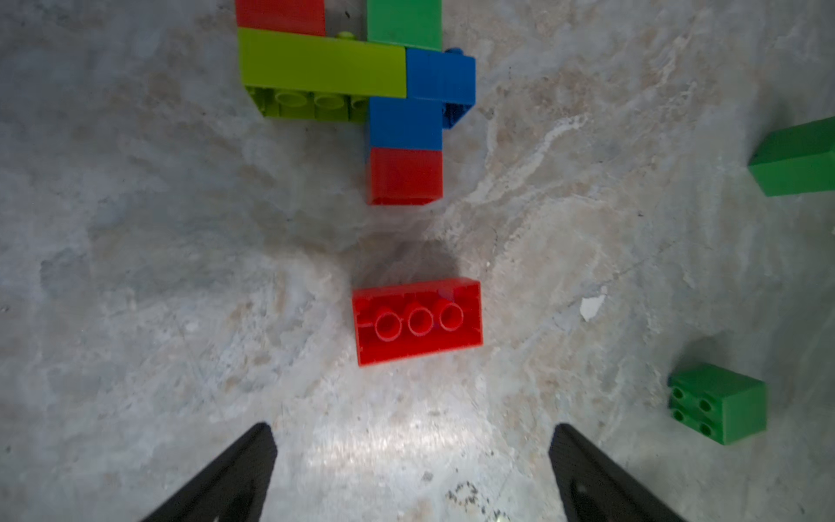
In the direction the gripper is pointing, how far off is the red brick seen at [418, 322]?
5.9 cm
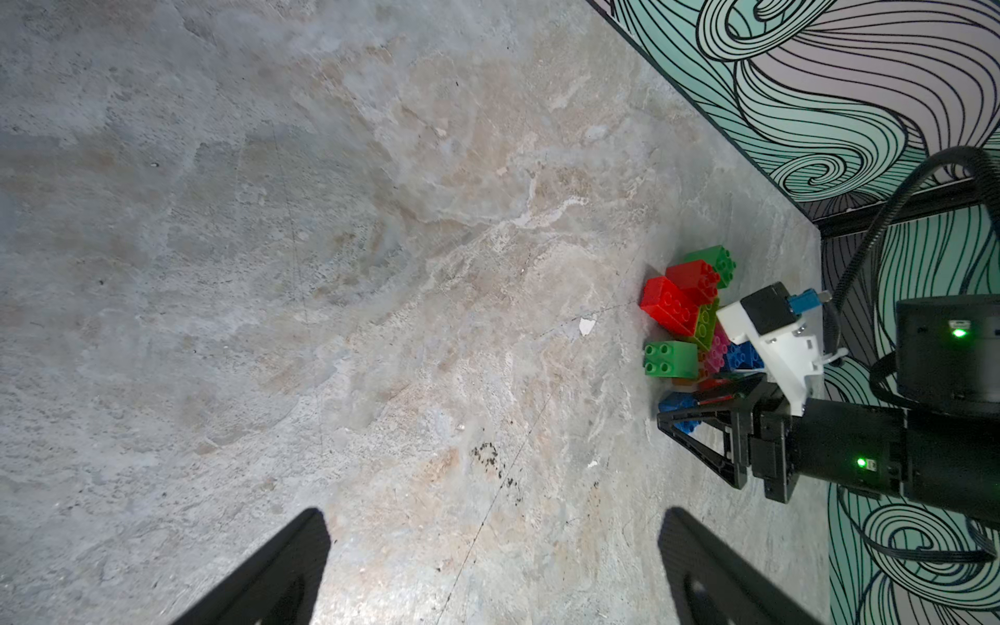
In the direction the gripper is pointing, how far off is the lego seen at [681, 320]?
25.8 cm
